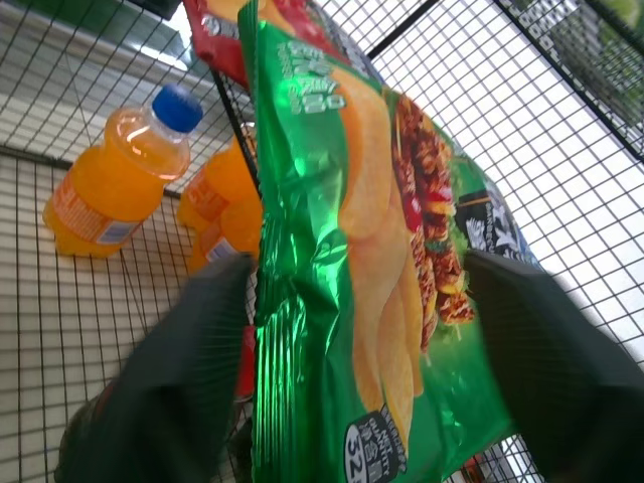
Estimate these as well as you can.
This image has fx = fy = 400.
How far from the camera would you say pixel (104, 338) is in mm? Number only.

295

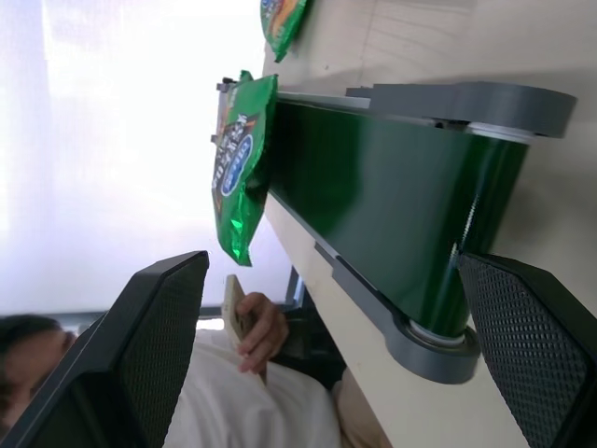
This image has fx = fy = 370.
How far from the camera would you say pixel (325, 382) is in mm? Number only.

812

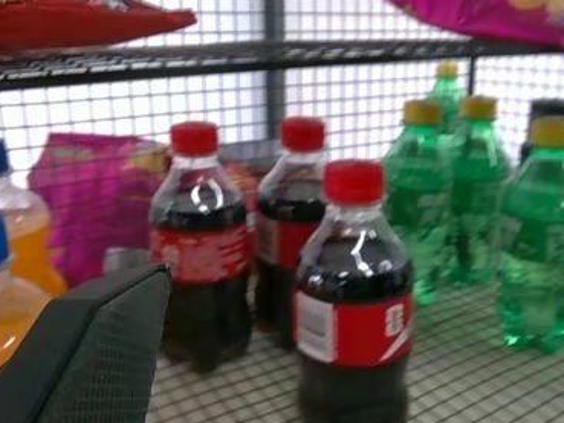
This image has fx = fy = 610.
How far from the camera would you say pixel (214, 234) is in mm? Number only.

352

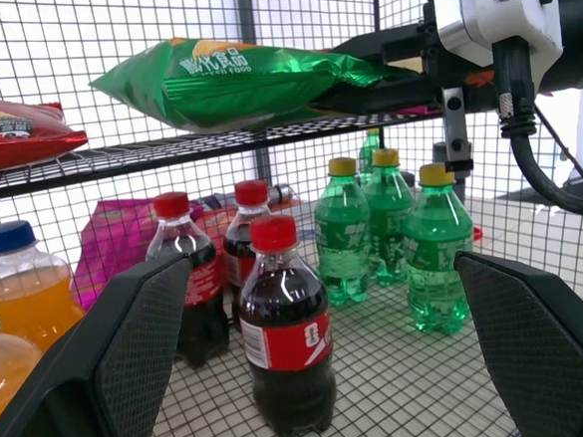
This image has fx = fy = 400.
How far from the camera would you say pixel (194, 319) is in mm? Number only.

326

